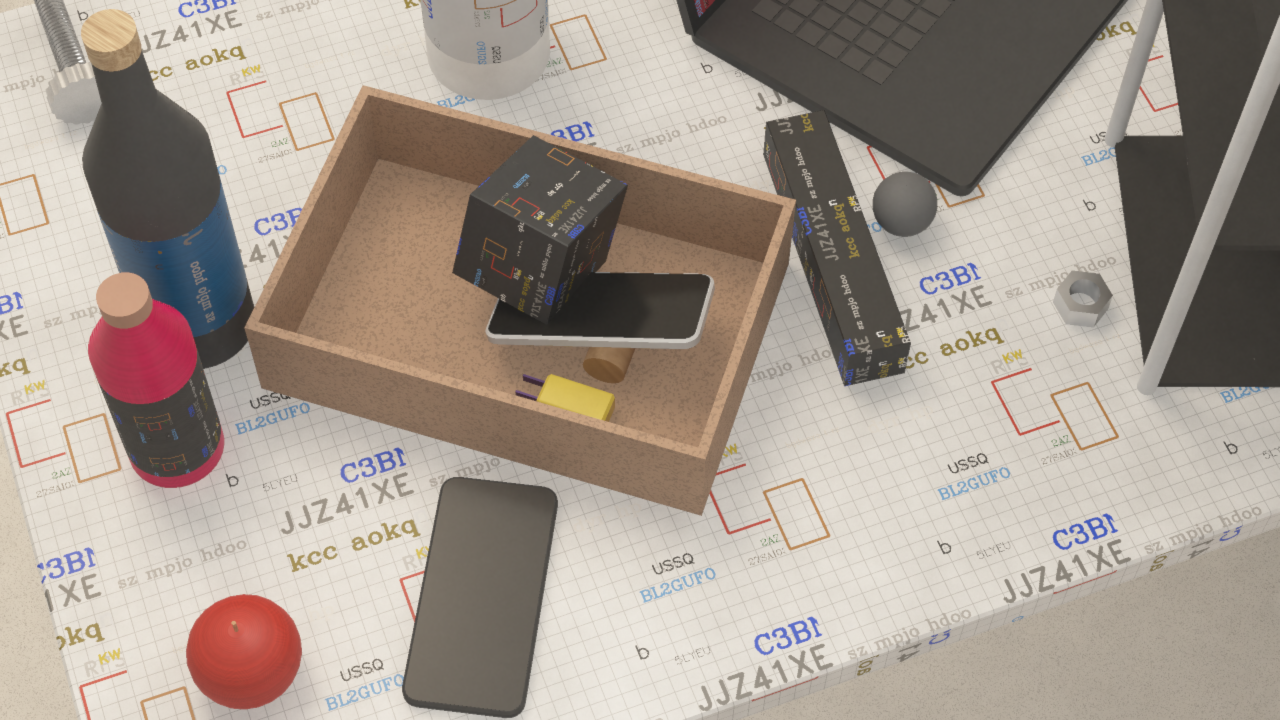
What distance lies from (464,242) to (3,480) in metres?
1.131

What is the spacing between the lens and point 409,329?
1.484m

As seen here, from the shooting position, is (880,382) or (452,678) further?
(880,382)

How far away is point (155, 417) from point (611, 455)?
277mm

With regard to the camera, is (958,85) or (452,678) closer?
(452,678)

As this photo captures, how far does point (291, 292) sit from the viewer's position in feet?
4.755

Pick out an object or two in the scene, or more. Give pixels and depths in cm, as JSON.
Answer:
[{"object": "nut", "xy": [1087, 287], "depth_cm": 149.7}, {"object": "charger", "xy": [572, 396], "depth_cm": 143.9}]

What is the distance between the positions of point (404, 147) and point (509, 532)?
0.968 ft

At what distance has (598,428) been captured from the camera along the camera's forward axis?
53.69 inches

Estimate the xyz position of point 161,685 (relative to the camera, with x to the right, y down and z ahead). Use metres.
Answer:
(-0.289, 0.196, 1.357)

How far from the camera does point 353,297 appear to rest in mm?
1496

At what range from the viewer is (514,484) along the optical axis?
4.656 feet

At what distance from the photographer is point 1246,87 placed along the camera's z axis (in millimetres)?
1386

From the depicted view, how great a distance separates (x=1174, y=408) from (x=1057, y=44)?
295 mm

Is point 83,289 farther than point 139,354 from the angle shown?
Yes

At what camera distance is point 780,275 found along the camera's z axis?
1484 millimetres

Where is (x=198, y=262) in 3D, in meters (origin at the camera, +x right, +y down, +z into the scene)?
(-0.270, -0.060, 1.374)

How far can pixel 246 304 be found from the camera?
1459 mm
